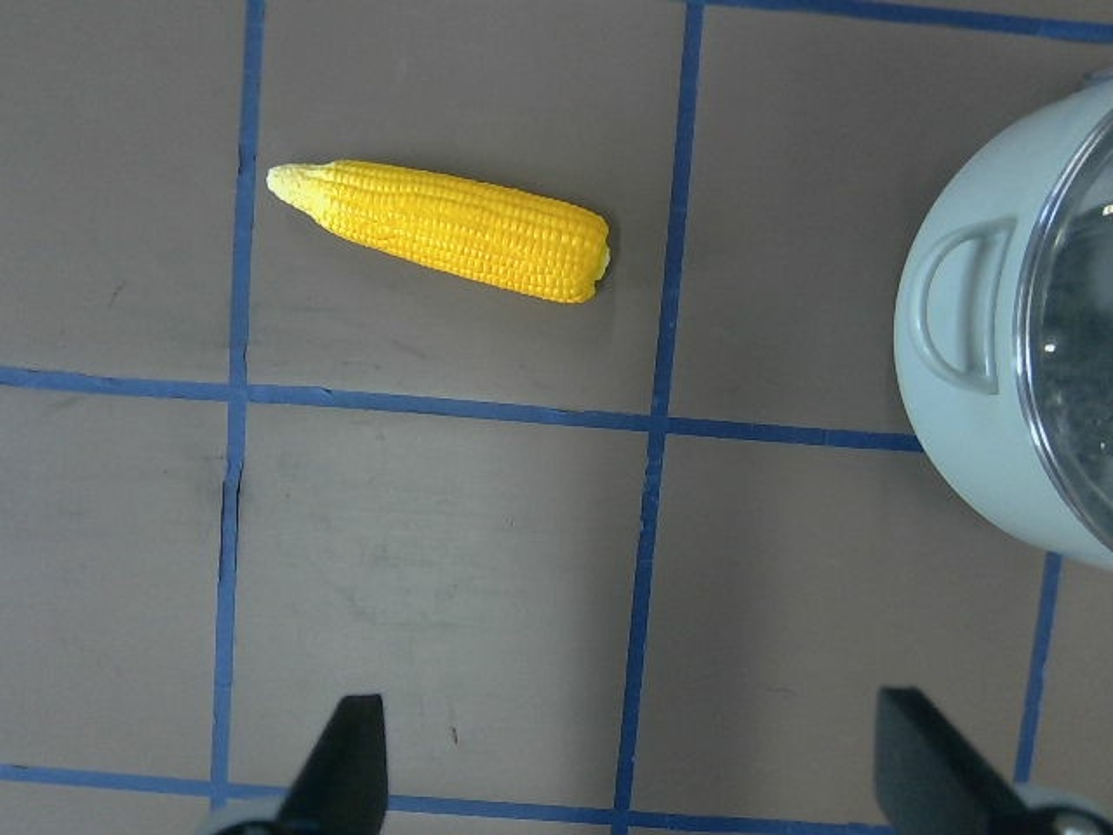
1. The corn: how wide in cm? Roughly is fine. Just the number.
5
2. Tell me how far into the scene the corn sits, measured from the camera. Give it in cm. Roughly is fine. Just the number.
41
3. The corn: how long in cm? Roughly is fine. Just the number.
18
